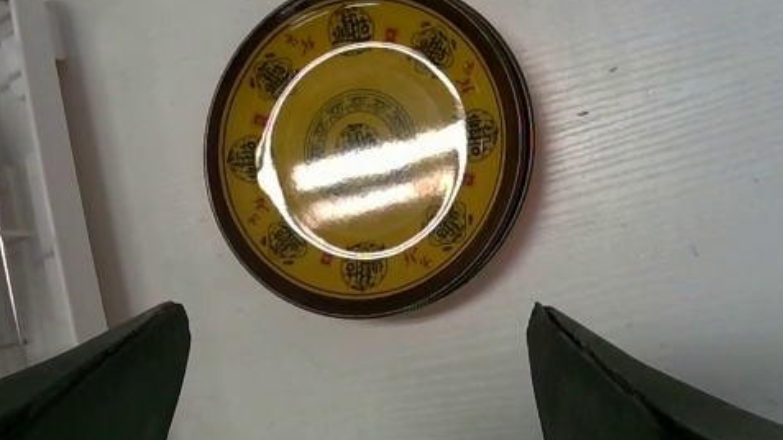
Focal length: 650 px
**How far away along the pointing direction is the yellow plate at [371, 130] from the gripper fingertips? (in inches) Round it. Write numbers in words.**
Six inches

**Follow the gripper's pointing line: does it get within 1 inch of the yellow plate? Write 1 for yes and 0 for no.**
0

